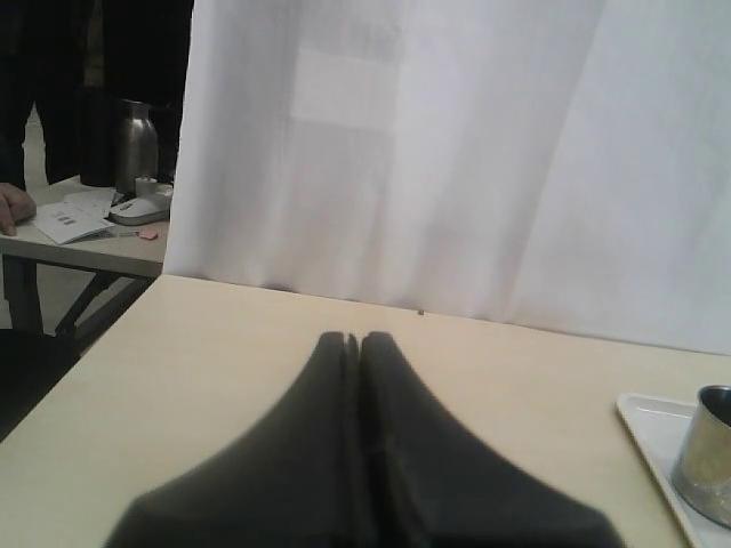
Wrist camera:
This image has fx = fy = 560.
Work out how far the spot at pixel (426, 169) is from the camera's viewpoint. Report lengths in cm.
64.9
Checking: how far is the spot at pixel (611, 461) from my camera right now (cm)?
48.9
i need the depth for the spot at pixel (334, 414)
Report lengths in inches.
3.2
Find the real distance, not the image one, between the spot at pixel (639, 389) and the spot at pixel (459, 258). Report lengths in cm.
23.9
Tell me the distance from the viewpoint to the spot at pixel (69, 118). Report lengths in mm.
1078
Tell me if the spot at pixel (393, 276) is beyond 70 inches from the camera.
No
